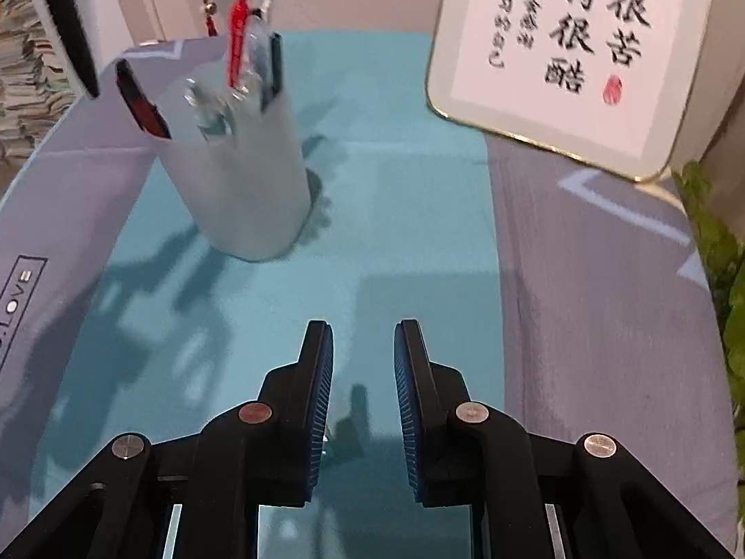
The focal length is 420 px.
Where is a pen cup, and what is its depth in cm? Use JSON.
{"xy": [241, 183], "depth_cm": 19.2}
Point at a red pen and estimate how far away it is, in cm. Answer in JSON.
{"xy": [237, 16], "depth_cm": 18.5}
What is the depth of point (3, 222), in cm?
27.2
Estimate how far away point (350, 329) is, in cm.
21.3
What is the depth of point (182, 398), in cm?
19.1
